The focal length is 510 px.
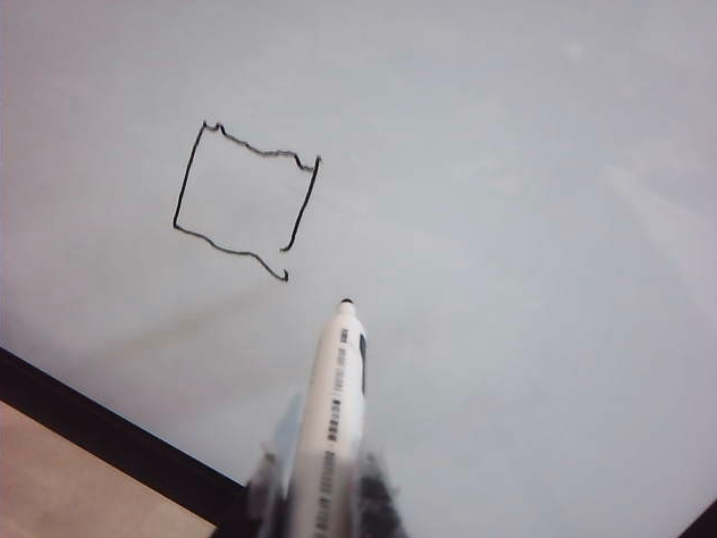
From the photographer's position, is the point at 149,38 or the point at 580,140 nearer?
the point at 580,140

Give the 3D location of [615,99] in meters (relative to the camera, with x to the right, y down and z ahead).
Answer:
(0.113, -0.075, 0.226)

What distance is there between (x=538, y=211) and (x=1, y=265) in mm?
394

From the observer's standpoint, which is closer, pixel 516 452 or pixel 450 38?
pixel 450 38

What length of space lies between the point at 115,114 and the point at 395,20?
7.17 inches

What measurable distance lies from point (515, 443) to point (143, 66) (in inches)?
12.12

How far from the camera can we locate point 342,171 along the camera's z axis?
281mm

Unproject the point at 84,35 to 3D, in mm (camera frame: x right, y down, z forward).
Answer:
(-162, -138, 307)

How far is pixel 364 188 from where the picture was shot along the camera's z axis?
11.04 inches

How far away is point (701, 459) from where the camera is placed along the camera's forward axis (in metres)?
0.270

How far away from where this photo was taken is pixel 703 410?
0.260 meters

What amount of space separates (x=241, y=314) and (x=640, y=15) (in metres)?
0.268

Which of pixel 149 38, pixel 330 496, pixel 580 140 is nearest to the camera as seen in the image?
pixel 330 496

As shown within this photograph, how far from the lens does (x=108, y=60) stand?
1.008 ft

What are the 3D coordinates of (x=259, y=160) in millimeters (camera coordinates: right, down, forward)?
(-57, -62, 296)

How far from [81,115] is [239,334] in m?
0.170

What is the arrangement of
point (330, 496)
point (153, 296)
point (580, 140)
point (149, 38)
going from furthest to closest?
point (153, 296) > point (149, 38) > point (580, 140) > point (330, 496)

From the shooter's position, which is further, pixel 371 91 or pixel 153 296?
pixel 153 296

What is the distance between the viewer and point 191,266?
0.338 m

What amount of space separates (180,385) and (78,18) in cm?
24.6

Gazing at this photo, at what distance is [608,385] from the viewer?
272mm

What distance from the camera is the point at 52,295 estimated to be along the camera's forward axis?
0.394m

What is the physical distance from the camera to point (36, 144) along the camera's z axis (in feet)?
1.139
